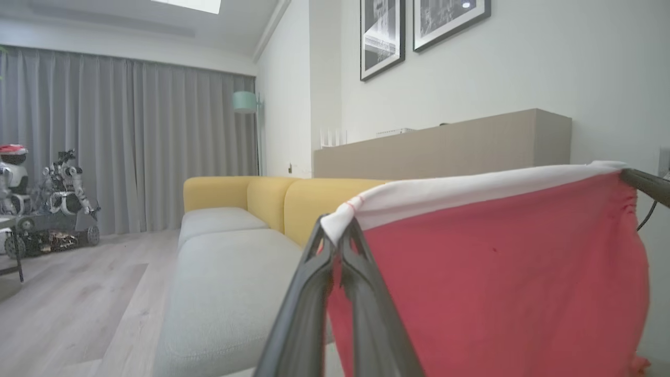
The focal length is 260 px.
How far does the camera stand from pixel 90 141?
9.261 feet

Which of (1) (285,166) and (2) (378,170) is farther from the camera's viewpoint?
(1) (285,166)

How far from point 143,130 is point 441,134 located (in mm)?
3534

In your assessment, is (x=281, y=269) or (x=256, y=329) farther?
(x=281, y=269)

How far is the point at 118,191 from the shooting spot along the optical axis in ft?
9.75

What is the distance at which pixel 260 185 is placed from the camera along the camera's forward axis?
7.429ft

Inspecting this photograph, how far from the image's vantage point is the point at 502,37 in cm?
98.1

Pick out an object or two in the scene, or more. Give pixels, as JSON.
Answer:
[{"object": "red cloth", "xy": [498, 283]}]

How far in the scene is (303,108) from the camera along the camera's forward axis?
2109 millimetres

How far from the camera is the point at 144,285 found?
159.5cm

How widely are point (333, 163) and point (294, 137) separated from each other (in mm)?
782

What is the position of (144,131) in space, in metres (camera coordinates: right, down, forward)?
(-2.349, -0.844, 3.086)

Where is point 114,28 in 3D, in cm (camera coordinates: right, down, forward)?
(-254.0, -196.8, 278.3)

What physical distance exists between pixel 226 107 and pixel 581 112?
12.222ft

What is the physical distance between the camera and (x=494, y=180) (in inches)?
5.09

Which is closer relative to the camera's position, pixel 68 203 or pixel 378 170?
pixel 378 170

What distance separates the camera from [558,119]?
0.74 metres

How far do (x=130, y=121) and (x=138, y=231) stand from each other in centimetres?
133.9
